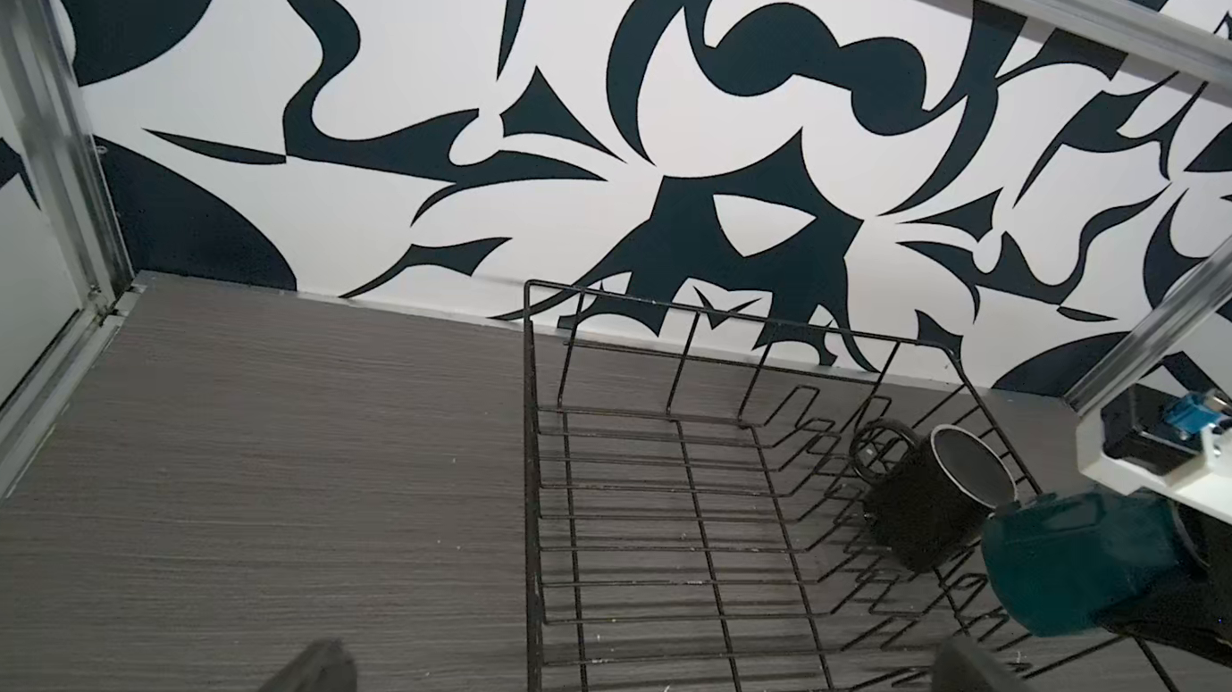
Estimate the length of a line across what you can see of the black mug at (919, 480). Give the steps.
Physical span ≈ 11.6 cm
Opposite edges: (866, 520), (976, 438)
Apparent span = √((976 − 866)² + (520 − 438)²) = 137 px
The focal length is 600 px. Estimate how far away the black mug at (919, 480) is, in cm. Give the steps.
Distance = focal length × physical span / apparent span = 600 × 11.6 / 137 = 50.8 cm
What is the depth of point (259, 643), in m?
0.357
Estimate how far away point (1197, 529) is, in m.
0.310
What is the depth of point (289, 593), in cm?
38.1
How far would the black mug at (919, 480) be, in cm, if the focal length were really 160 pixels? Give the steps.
Distance = focal length × physical span / apparent span = 160 × 11.6 / 137 = 13.5 cm
